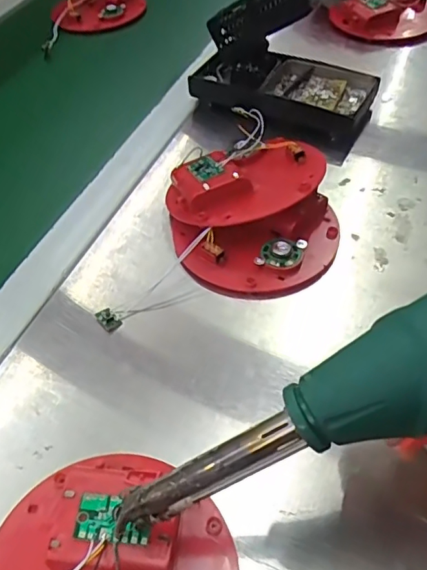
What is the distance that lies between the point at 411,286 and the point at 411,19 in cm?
40.8

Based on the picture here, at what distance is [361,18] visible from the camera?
1.914 feet

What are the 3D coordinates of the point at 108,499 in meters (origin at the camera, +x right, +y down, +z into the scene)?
(-0.051, 0.104, 0.238)

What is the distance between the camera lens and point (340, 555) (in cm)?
29.7

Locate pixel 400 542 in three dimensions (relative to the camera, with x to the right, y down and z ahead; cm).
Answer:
(10.8, 14.9, 29.1)

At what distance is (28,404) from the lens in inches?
11.73

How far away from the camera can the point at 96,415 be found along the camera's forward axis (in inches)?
11.60

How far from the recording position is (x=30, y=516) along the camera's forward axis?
25.1 centimetres

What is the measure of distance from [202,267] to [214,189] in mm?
55

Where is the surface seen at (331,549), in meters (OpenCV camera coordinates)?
(0.070, 0.157, 0.297)

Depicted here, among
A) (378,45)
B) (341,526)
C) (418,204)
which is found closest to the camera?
(341,526)

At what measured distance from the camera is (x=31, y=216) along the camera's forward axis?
110.7 cm

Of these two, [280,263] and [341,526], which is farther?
[280,263]

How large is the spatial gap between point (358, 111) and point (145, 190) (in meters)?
0.21

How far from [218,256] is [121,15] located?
0.47 meters

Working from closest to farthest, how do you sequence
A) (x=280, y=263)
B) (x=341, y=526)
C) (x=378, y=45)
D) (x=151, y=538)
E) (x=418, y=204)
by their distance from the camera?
(x=151, y=538) < (x=341, y=526) < (x=280, y=263) < (x=418, y=204) < (x=378, y=45)

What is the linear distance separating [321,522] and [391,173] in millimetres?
279

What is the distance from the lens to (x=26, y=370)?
314mm

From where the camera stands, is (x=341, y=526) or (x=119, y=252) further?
(x=119, y=252)

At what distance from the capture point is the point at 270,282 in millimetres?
349

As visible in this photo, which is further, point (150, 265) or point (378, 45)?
point (378, 45)

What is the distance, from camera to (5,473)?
0.27 meters

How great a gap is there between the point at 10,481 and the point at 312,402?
0.604ft
